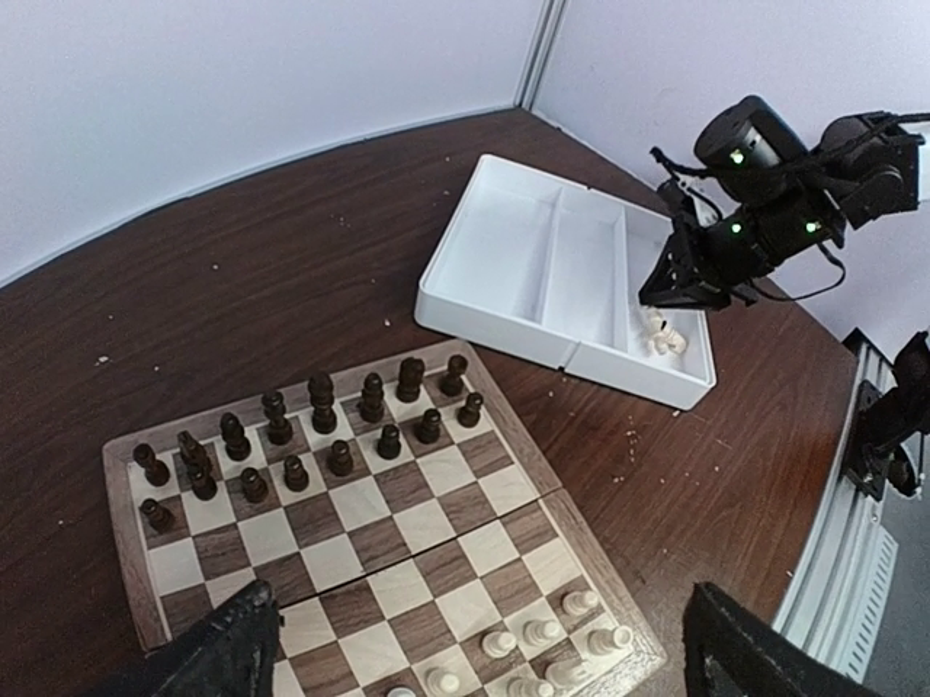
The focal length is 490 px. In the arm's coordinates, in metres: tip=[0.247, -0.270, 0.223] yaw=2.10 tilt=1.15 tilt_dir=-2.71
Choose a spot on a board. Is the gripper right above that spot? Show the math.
Board: pixel (369, 526)
Going straight down, the gripper lands at: (412, 673)
Gap right in the image ≈ -0.031 m
Gap up in the image ≈ 0.086 m
Image right, in the arm's axes = (cos(yaw), sin(yaw)) = (cos(2.10), sin(2.10)) = (-0.505, 0.863)
Image up, in the arm's axes = (-sin(yaw), cos(yaw)) = (-0.863, -0.505)
Move = gap right × image right + gap up × image up = -0.031 × (-0.505, 0.863) + 0.086 × (-0.863, -0.505) = (-0.059, -0.070) m
Goal = tip + move = (0.247, -0.270) + (-0.059, -0.070) = (0.188, -0.340) m
Distance to move = √((-0.059)² + (-0.070)²) = 0.092 m
Lined up (within 0.02 m)? 0.092 ≥ 0.02, so no
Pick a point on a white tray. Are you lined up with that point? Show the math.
White tray: pixel (541, 265)
Going straight down, the gripper lands at: (412, 673)
Gap right in the image ≈ 0.105 m
Gap up in the image ≈ 0.387 m
Image right, in the arm's axes = (cos(yaw), sin(yaw)) = (cos(2.10), sin(2.10)) = (-0.505, 0.863)
Image up, in the arm's axes = (-sin(yaw), cos(yaw)) = (-0.863, -0.505)
Move = gap right × image right + gap up × image up = 0.105 × (-0.505, 0.863) + 0.387 × (-0.863, -0.505) = (-0.387, -0.105) m
Goal = tip + move = (0.247, -0.270) + (-0.387, -0.105) = (-0.140, -0.375) m
Distance to move = √((-0.387)² + (-0.105)²) = 0.401 m
Lined up (within 0.02 m)? 0.401 ≥ 0.02, so no
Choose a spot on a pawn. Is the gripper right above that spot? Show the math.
Pawn: pixel (156, 471)
Going straight down, the gripper lands at: (412, 673)
Gap right in the image ≈ -0.169 m
Gap up in the image ≈ 0.091 m
Image right, in the arm's axes = (cos(yaw), sin(yaw)) = (cos(2.10), sin(2.10)) = (-0.505, 0.863)
Image up, in the arm's axes = (-sin(yaw), cos(yaw)) = (-0.863, -0.505)
Move = gap right × image right + gap up × image up = -0.169 × (-0.505, 0.863) + 0.091 × (-0.863, -0.505) = (0.007, -0.192) m
Goal = tip + move = (0.247, -0.270) + (0.007, -0.192) = (0.254, -0.462) m
Distance to move = √(0.007² + (-0.192)²) = 0.192 m
Lined up (within 0.02 m)? 0.192 ≥ 0.02, so no
